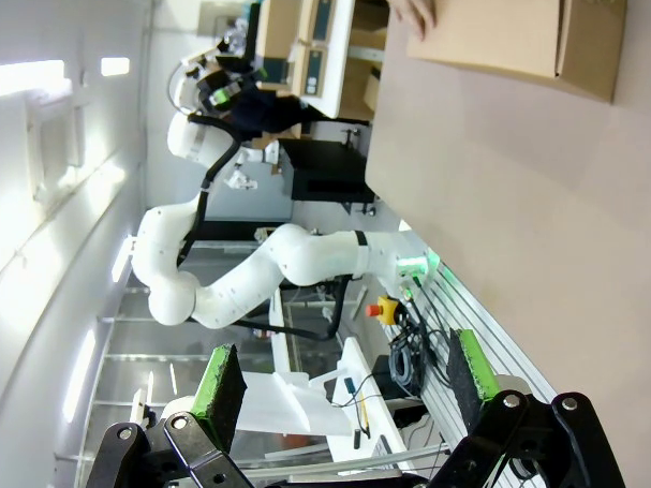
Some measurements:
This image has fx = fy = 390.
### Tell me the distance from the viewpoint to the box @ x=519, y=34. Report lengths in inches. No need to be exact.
13 in

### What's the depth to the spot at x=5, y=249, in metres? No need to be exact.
1.83 m

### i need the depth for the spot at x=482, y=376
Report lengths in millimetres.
106 mm

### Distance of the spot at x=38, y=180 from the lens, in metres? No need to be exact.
2.26 m

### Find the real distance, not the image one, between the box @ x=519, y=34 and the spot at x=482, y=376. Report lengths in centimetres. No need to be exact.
39 cm

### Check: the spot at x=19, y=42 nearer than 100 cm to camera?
No

